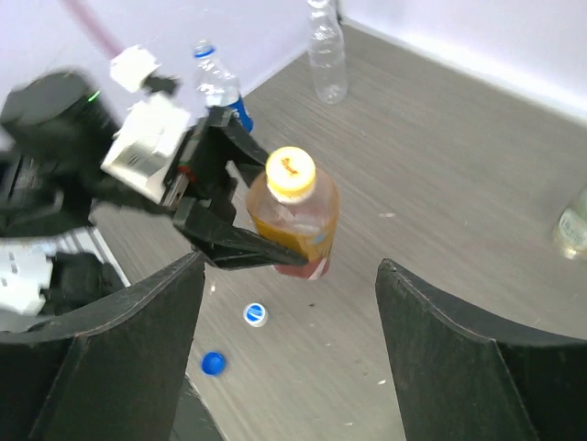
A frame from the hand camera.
<question>If this scene were split into depth-ordered layers for compositing, would the layer for the yellow cap near 290,169 sit above the layer for the blue cap near 213,362?</question>
<answer>Yes.</answer>
<question>If a second camera were placed far out along the first camera's view direction, facing back at it, which object would it see as closer, the yellow cap near 290,169 or the white cap near 255,314?</question>
<answer>The white cap.</answer>
